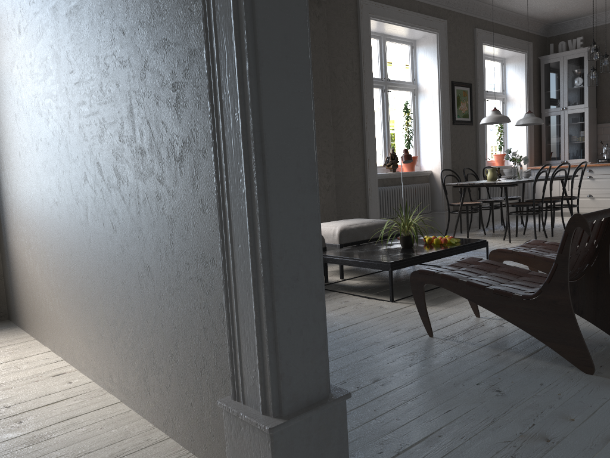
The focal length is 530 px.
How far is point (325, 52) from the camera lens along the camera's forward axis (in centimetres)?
566

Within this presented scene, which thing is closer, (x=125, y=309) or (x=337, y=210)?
(x=125, y=309)

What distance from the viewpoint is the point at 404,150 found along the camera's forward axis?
15.7ft

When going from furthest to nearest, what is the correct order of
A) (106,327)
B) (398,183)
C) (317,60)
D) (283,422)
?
1. (398,183)
2. (317,60)
3. (106,327)
4. (283,422)

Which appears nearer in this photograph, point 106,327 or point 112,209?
point 112,209

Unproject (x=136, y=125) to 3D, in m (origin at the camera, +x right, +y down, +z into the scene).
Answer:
(-0.68, -0.37, 1.88)

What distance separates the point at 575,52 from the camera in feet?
28.8

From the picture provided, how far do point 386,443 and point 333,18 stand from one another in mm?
5203

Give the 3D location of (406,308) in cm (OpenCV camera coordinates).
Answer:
(54, 54, 361)

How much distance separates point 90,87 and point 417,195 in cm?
578

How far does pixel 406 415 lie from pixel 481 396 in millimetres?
357

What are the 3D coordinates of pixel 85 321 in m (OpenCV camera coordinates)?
(-1.18, 0.45, 2.57)

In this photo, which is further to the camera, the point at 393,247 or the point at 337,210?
the point at 337,210

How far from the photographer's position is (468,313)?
3.41 m

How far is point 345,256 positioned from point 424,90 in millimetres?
4230

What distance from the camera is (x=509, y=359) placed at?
2576 millimetres

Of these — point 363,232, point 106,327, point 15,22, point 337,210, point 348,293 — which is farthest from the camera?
point 337,210

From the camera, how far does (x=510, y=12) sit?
827 centimetres

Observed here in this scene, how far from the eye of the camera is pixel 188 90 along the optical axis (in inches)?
62.4

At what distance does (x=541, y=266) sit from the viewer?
334 cm

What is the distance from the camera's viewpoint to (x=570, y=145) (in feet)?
29.6

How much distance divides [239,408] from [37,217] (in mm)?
2146

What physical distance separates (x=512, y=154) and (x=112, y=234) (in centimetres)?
566
